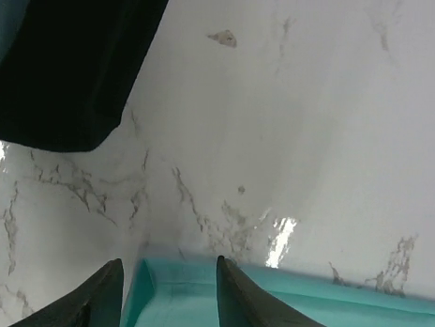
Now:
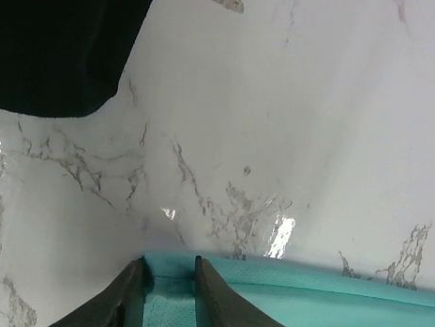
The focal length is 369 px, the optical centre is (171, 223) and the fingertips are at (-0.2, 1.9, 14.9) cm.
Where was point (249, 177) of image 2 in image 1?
[243, 196]
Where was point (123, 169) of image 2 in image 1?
[126, 191]
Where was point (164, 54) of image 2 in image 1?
[163, 88]
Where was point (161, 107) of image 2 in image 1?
[161, 135]
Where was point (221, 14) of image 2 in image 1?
[216, 49]
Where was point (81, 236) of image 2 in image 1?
[87, 252]
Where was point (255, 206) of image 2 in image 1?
[249, 222]
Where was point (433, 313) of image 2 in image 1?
[420, 319]
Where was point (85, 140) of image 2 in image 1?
[92, 166]
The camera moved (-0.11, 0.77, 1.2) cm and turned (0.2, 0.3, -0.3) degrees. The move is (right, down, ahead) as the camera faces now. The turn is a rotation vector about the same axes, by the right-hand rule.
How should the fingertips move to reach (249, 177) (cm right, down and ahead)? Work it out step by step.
In image 1: (243, 196)
Lens distortion: small
Without the rotation = (243, 196) rotated by (-0.2, -0.3, 0.3) degrees = (241, 198)
Disparity in y = 198 - 177 = 21 px
Pixels from centre = 198 - 223 = -25 px
Depth = (focal length * move down - pixels from centre * move ahead) / disparity = (369 * 0.77 - (-25) * 1.2) / 21 = (284.13 - (-30)) / 21 = 314.13 / 21 = 15.0 cm
Right of the camera = (x - centre x) * depth / focal length = (249 - 171) * 15.0 / 369 = 3.2 cm
Down from the camera = (y - centre y) * depth / focal length = (177 - 223) * 15.0 / 369 = -1.9 cm
From the fingertips = (right, down, depth) - fingertips = (3.2, -1.9, 15.0) - (-0.2, 1.9, 14.9) = (3.4, -3.8, 0.1) cm
Would closing now pinch that exact spot? no
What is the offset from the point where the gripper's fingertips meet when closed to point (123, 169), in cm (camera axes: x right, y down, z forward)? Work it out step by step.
In image 1: (126, 191)
Lens distortion: small
Without the rotation = (126, 191) rotated by (-0.2, -0.3, 0.3) degrees = (124, 192)
Disparity in y = 192 - 169 = 23 px
Pixels from centre = 192 - 223 = -31 px
Depth = (focal length * move down - pixels from centre * move ahead) / disparity = (369 * 0.77 - (-31) * 1.2) / 23 = (284.13 - (-37.2)) / 23 = 321.33 / 23 = 14.0 cm
Right of the camera = (x - centre x) * depth / focal length = (123 - 171) * 14.0 / 369 = -1.8 cm
Down from the camera = (y - centre y) * depth / focal length = (169 - 223) * 14.0 / 369 = -2.0 cm
From the fingertips = (right, down, depth) - fingertips = (-1.8, -2.0, 14.0) - (-0.2, 1.9, 14.9) = (-1.6, -3.9, -0.9) cm
Would closing now pinch that exact spot? no
